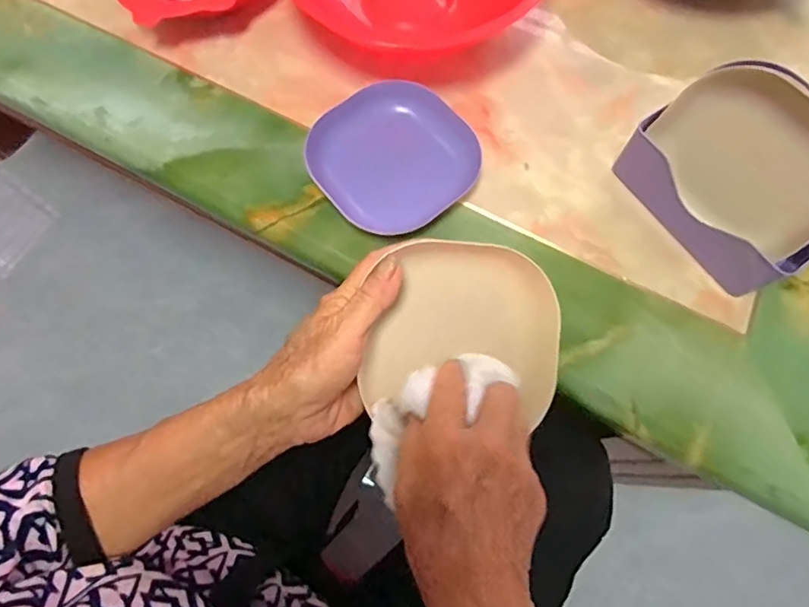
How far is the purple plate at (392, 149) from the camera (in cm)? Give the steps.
Opposite edges: (333, 205), (450, 108)
Physical size ≈ 12.7 cm
Size in pixels = sqrt((450 - 333)^2 + (205 - 108)^2) = 152 px
Focal length ≈ 550 px
Depth = focal length * physical size / size in pixels = 550 * 12.7 / 152 = 46.0 cm
